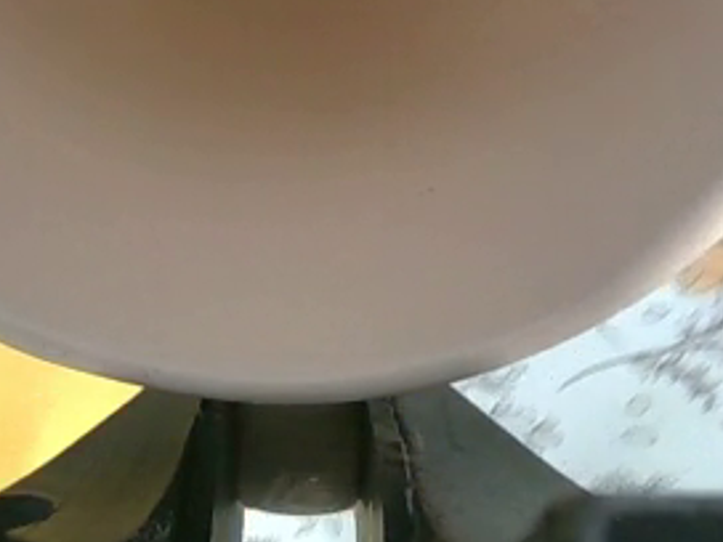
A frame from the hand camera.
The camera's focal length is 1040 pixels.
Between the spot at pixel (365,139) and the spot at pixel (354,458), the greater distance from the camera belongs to the spot at pixel (354,458).
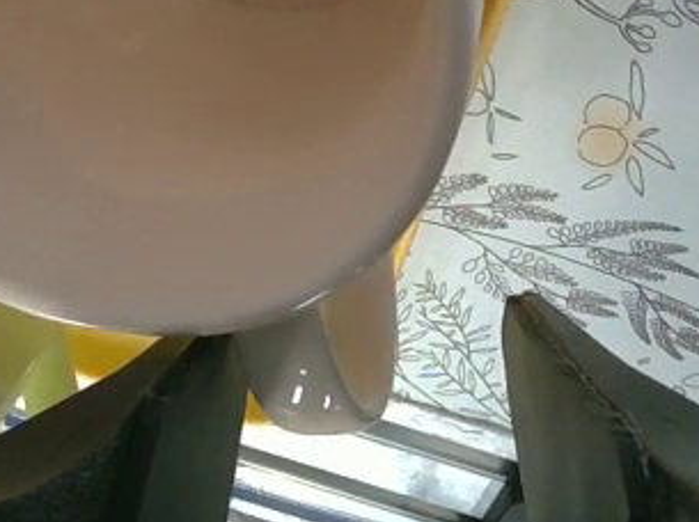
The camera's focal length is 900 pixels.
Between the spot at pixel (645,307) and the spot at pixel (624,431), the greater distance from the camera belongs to the spot at pixel (645,307).
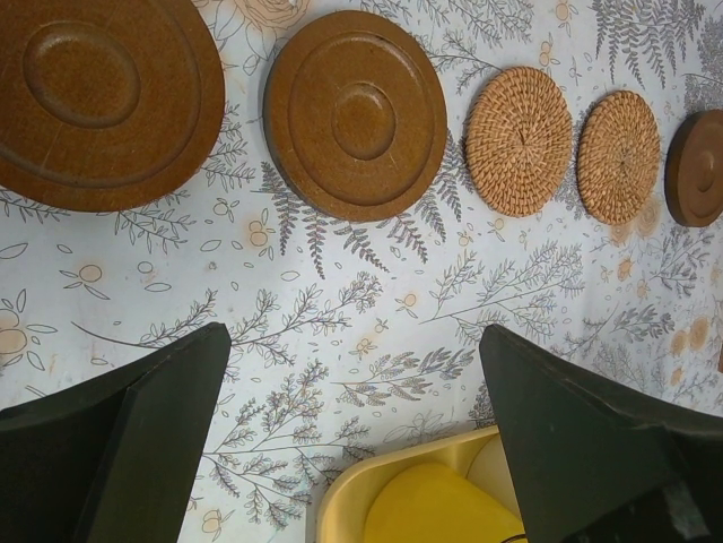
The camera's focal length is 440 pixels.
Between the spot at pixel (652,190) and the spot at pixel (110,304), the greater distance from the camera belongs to the spot at pixel (652,190).
